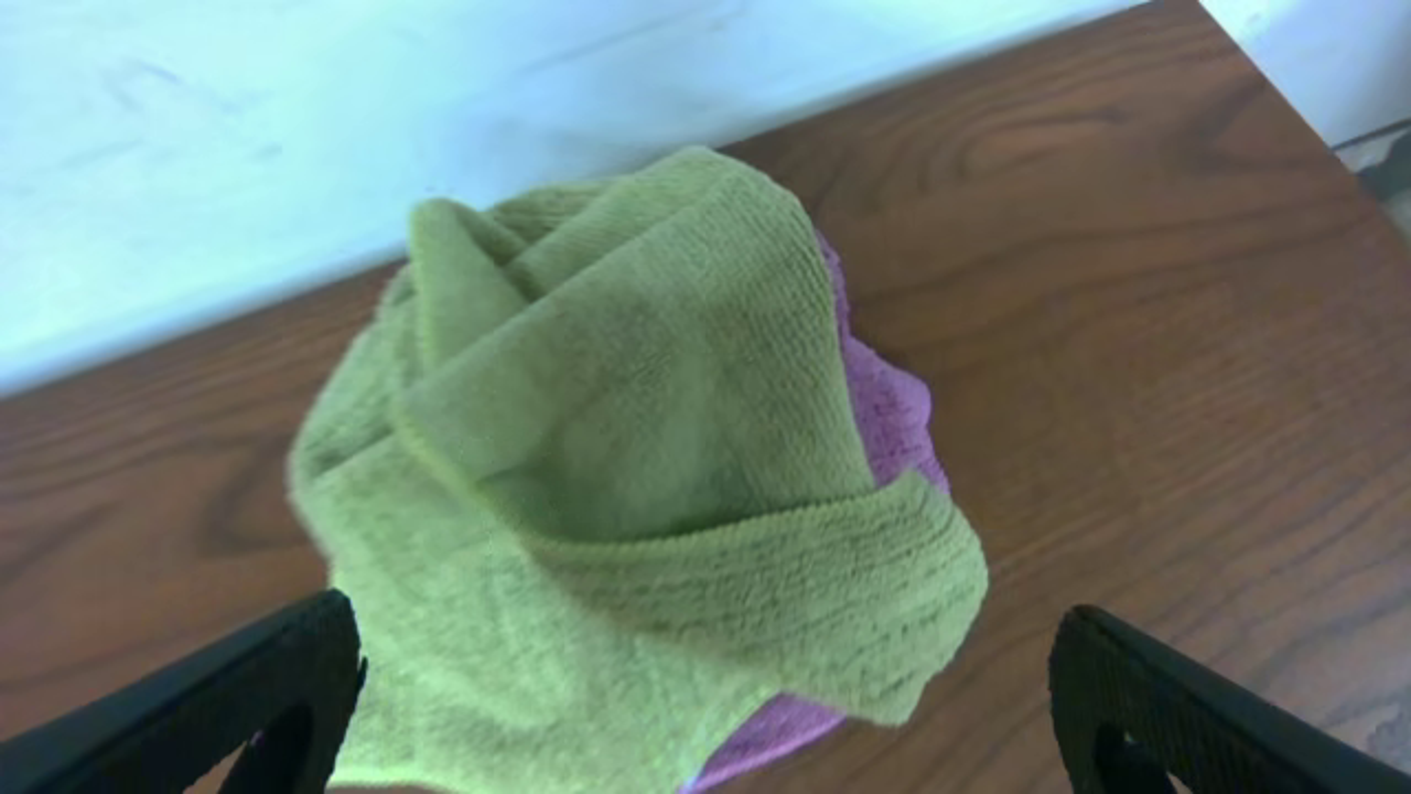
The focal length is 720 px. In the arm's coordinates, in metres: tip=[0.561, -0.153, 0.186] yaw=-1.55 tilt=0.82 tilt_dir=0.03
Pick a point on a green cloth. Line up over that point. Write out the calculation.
Green cloth: at (629, 559)
Spot straight below the gripper: (699, 670)
Error right in the picture ≈ -0.014 m
Error up in the picture ≈ 0.020 m
Picture right, in the arm's axes = (cos(yaw), sin(yaw)) = (cos(-1.55), sin(-1.55)) = (0.021, -1.000)
Picture up, in the arm's axes = (-sin(yaw), cos(yaw)) = (1.000, 0.021)
Move = error right · picture right + error up · picture up = -0.014 · (0.021, -1.000) + 0.020 · (1.000, 0.021) = (0.020, 0.014) m
Goal = tip + move = (0.561, -0.153) + (0.020, 0.014) = (0.581, -0.139) m
Length of the move = √(0.020² + 0.014²) = 0.024 m
Already lined up (within 0.02 m)? 0.024 ≥ 0.02, so no
